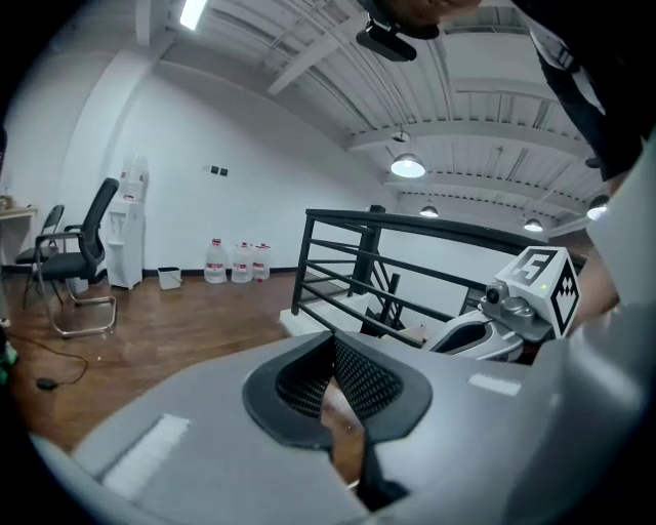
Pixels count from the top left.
Prompt: Length of the straight line joining pixel (198, 169) and pixel (422, 144)?
A. 3.54 m
B. 7.29 m
Response: A. 3.54 m

Prompt: Is pixel (469, 208) less than 2.2 m away from where the picture was taken?
A. Yes
B. No
Response: B. No

Prompt: Depth reading at pixel (337, 310)?
A. 1.44 m
B. 3.70 m
C. 2.31 m
Response: A. 1.44 m

Prompt: What depth would a depth sensor at the camera report for pixel (364, 179)?
A. 1.30 m
B. 3.34 m
C. 2.08 m
Response: B. 3.34 m

Prompt: quick check: pixel (422, 144) or pixel (193, 187) closer to cam?
A. pixel (422, 144)
B. pixel (193, 187)
Response: B. pixel (193, 187)

